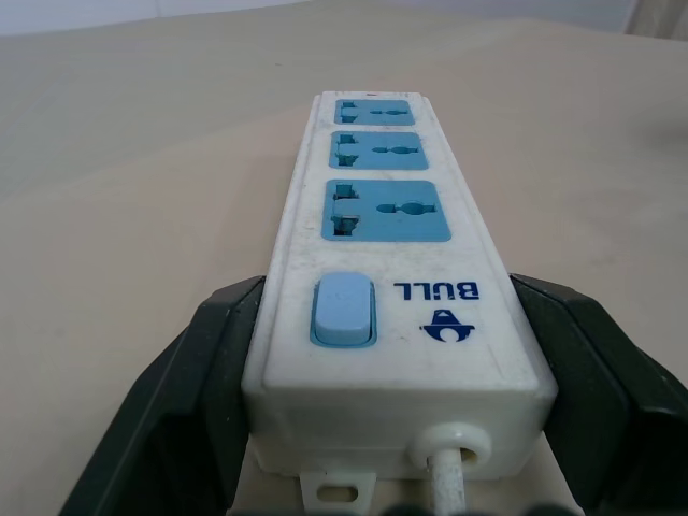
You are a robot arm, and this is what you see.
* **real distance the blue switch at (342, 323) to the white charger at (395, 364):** 1.2 centimetres
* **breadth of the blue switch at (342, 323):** 1.2 centimetres
